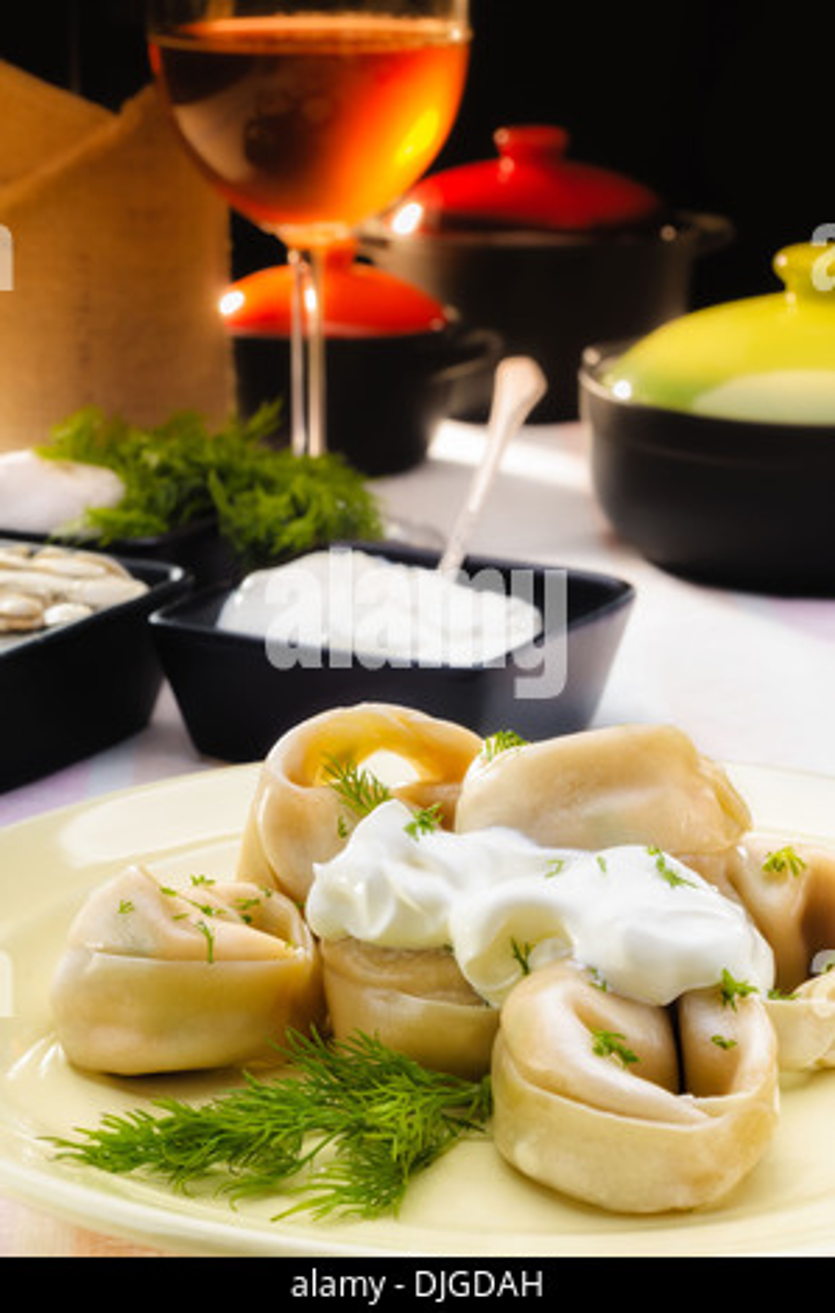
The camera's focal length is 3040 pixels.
Comparing how far the dumpling near (x=607, y=791) and the bowl of sour cream near (x=392, y=643) are from the camera, the nearer is the dumpling.
Comparing how far the black ceramic pot near (x=554, y=289) and the point at (x=819, y=543) are from the camera, the nearer is the point at (x=819, y=543).
Comparing how far the small black dish near (x=464, y=697) and the dill sprig near (x=300, y=1130) are from the camera, the nearer is the dill sprig.
